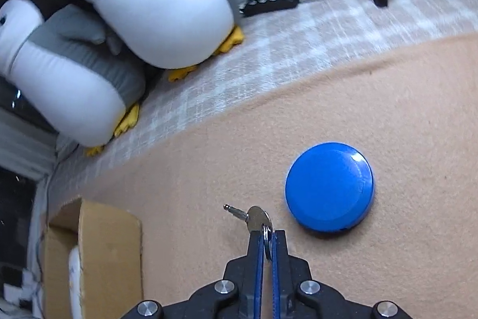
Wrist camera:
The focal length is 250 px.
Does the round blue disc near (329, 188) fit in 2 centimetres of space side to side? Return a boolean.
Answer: false
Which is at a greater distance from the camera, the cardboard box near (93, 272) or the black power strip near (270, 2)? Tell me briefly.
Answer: The black power strip.
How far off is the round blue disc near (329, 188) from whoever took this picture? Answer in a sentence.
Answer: It's about 12.8 centimetres away.
